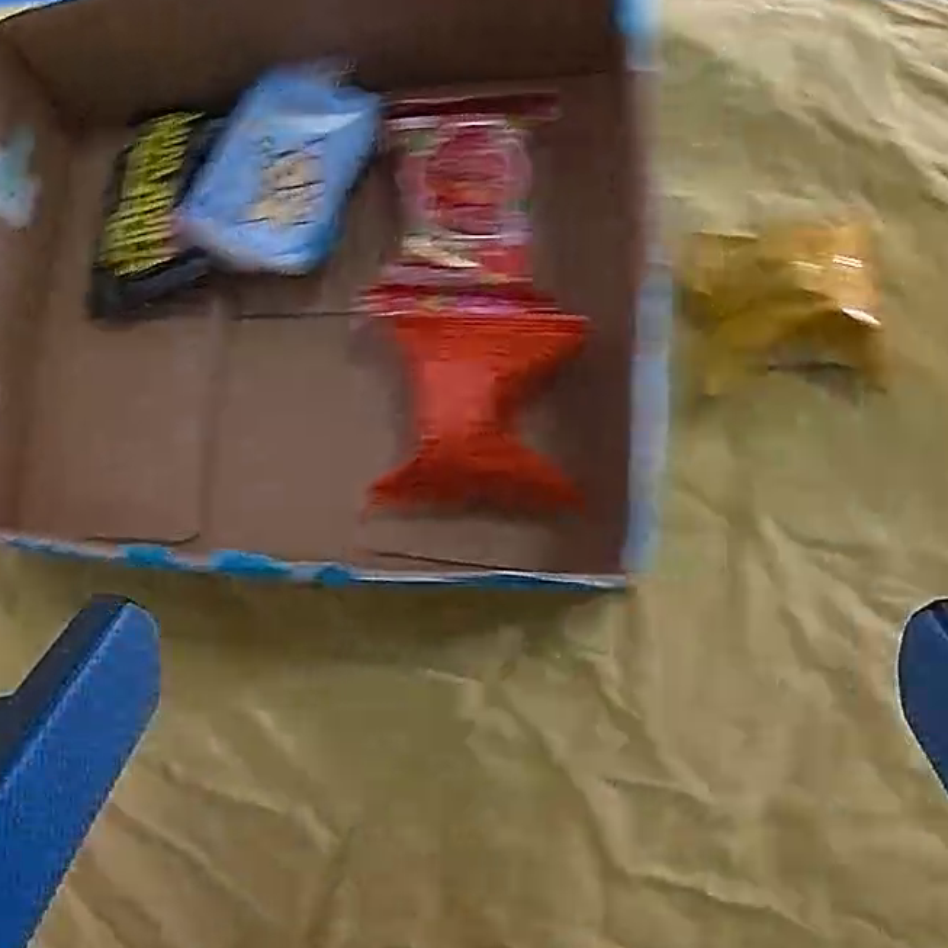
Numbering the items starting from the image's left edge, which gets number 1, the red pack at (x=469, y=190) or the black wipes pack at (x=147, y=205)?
the black wipes pack
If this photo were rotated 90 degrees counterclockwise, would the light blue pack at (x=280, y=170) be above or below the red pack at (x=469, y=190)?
below
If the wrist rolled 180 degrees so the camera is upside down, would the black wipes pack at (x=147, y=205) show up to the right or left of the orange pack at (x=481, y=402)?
right
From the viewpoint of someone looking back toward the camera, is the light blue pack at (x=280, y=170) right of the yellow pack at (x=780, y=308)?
yes
